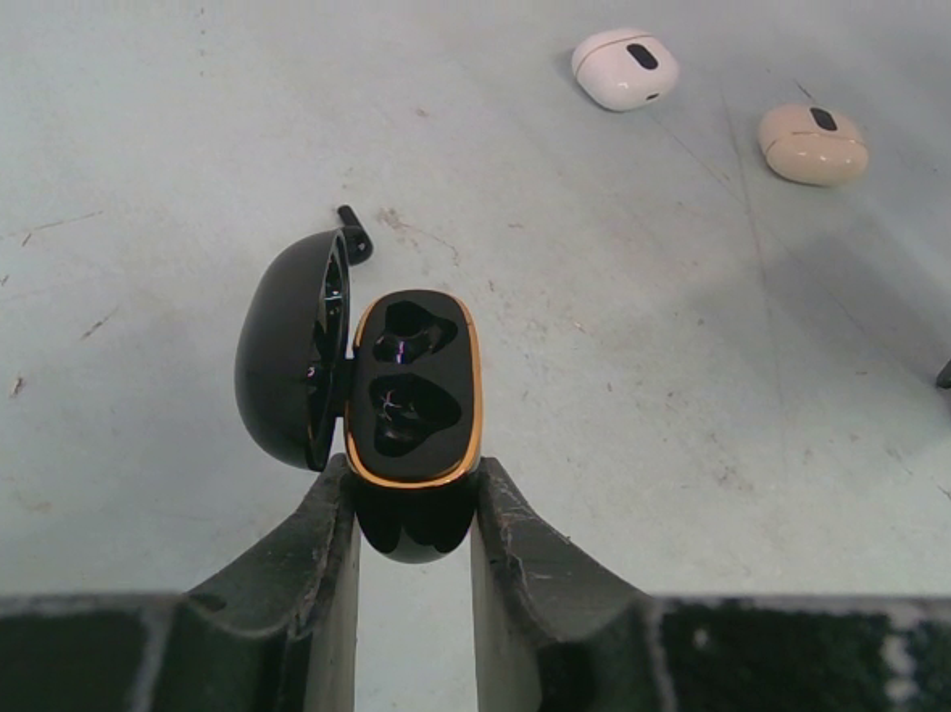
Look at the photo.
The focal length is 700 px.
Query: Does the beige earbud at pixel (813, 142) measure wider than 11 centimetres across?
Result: no
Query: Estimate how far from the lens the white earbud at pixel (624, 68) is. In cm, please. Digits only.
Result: 34
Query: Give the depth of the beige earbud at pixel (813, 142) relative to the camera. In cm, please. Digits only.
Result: 34
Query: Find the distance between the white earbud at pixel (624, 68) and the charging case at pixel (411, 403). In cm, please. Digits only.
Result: 29
